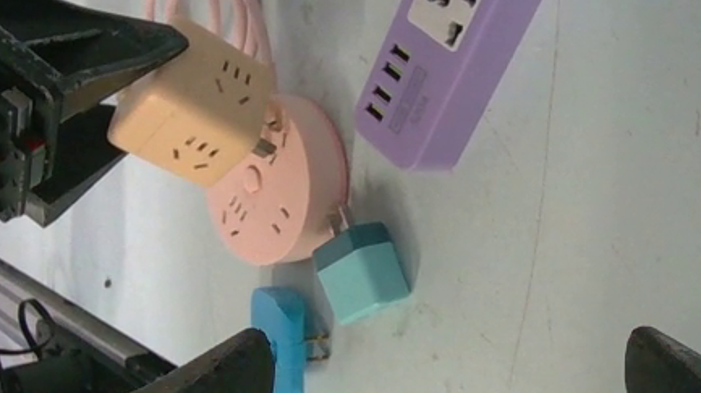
Which way should I push the purple power strip located at x=431, y=84 to get it farther from the beige cube socket located at x=193, y=110: right or left, from the camera's view?
Answer:
right
Drawing a vertical line through the purple power strip located at x=431, y=84, how many of the beige cube socket located at x=193, y=110 and the purple power strip located at x=431, y=84 lie strictly to its left in the picture: one or none?
Answer:
one
